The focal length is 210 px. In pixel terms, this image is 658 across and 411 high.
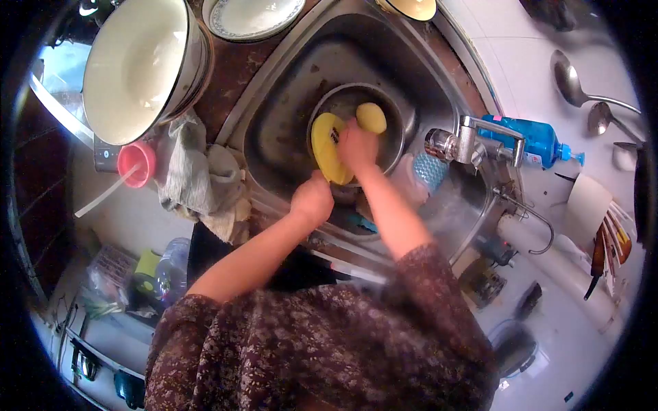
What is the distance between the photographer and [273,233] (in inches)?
10.94

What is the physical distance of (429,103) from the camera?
501 mm

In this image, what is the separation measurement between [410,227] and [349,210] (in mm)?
199

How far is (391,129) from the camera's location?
0.494 metres

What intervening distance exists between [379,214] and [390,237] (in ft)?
0.147

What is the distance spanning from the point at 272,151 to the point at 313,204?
20.3cm

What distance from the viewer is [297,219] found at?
29.9 cm

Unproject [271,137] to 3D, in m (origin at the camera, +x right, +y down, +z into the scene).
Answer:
(-0.130, -0.131, 0.449)

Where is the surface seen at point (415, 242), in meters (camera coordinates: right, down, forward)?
(0.143, 0.079, 0.324)

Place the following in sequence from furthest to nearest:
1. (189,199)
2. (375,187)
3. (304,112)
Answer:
1. (304,112)
2. (375,187)
3. (189,199)

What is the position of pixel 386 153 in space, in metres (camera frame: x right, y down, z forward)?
(0.145, -0.106, 0.511)

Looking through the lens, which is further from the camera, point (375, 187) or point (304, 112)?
point (304, 112)

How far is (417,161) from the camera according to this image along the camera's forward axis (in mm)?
459

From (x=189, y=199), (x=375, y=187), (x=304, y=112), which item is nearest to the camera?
(x=189, y=199)

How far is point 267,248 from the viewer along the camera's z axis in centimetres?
25.5

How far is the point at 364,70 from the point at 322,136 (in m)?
0.240

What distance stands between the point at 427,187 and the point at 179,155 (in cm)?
46.7

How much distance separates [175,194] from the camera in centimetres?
23.0

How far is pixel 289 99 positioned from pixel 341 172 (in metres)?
0.206

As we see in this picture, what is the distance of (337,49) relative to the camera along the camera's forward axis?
433mm

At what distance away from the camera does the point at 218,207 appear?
0.916 feet

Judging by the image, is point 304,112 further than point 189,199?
Yes
